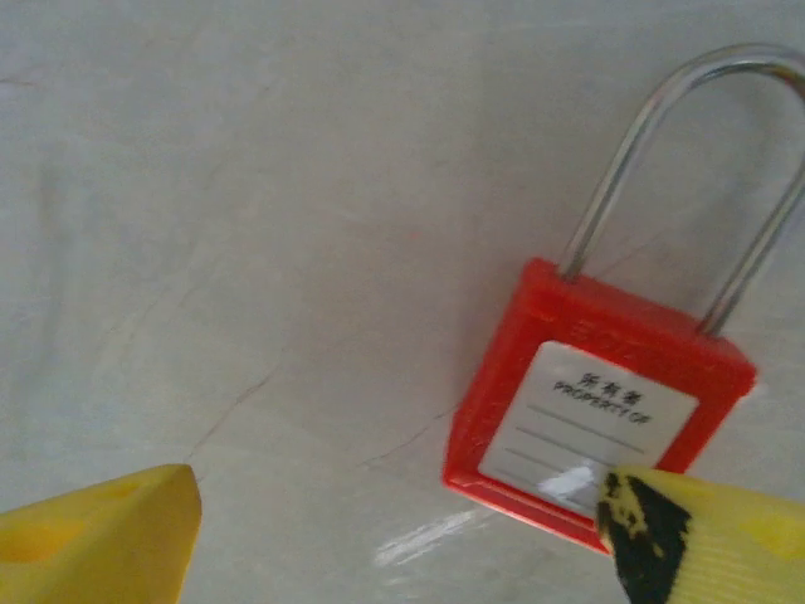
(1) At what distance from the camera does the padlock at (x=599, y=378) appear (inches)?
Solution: 3.3 in
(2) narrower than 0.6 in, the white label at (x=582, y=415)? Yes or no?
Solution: No
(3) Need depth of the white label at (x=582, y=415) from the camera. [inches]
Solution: 3.4 in
